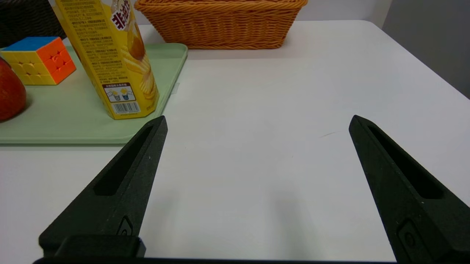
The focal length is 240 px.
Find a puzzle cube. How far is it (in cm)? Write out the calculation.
Pixel: (36, 56)
Edges: (26, 37), (50, 84)
Span in pixels = sqrt((50 - 26)^2 + (84 - 37)^2) = 53 px
Physical span ≈ 7.8 cm
Depth = focal length * physical span / span in pixels = 240 * 7.8 / 53 = 35.3 cm
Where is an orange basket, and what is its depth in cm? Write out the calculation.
Pixel: (204, 24)
Edges: (152, 24), (291, 24)
Span in pixels = 291 - 152 = 139 px
Physical span ≈ 24.4 cm
Depth = focal length * physical span / span in pixels = 240 * 24.4 / 139 = 42.1 cm
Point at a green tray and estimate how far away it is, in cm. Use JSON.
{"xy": [64, 118], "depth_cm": 30.3}
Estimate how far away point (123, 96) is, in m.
0.274
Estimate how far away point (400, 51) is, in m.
0.426
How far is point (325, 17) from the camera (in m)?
0.568
